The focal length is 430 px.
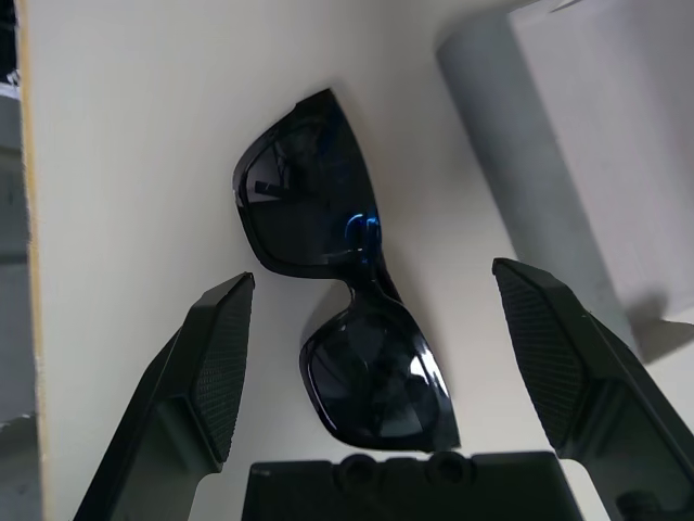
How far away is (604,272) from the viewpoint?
16.0cm

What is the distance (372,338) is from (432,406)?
3.4 centimetres

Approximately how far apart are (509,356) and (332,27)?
0.526 ft

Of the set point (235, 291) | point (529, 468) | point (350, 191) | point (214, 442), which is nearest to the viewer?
point (529, 468)

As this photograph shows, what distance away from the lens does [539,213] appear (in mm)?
163

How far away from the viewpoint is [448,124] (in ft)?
0.599

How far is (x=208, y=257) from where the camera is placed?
171 millimetres

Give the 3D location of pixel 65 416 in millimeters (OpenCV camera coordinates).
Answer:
(-107, 60, 163)

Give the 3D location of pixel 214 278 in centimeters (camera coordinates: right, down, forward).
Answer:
(-5.1, 0.7, 17.1)

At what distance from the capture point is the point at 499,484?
6.1cm

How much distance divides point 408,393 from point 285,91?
13.0 centimetres

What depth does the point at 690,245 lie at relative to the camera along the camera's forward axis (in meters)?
0.197

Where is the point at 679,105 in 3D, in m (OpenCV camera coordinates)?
(0.158, -0.072, 0.196)

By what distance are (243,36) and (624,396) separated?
0.176 meters

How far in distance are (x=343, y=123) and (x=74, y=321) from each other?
0.421ft

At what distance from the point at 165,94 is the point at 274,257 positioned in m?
0.079

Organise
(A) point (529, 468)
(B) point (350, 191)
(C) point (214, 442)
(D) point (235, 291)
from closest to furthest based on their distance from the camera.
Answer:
(A) point (529, 468), (C) point (214, 442), (D) point (235, 291), (B) point (350, 191)

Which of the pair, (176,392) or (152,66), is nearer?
(176,392)

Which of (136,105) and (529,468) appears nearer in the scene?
(529,468)

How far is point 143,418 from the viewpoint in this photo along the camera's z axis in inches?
2.90

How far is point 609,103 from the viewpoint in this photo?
0.190 m

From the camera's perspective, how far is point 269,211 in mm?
162

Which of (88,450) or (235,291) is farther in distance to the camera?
(88,450)
